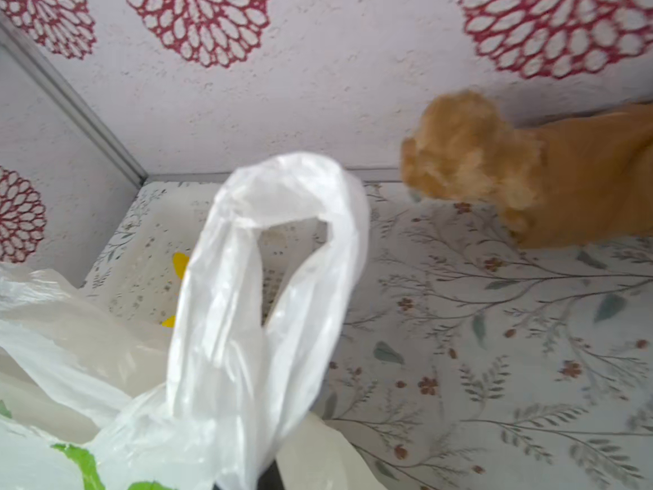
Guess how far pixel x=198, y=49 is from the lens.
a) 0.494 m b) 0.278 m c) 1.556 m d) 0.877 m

a

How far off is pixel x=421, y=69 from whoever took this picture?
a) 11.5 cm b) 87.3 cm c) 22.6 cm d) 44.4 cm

d

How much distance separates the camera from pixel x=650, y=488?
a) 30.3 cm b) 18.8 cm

a

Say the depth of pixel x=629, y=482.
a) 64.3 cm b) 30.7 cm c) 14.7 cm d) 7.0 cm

b

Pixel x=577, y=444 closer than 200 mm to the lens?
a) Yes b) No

b

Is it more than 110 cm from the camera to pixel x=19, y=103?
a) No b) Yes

a

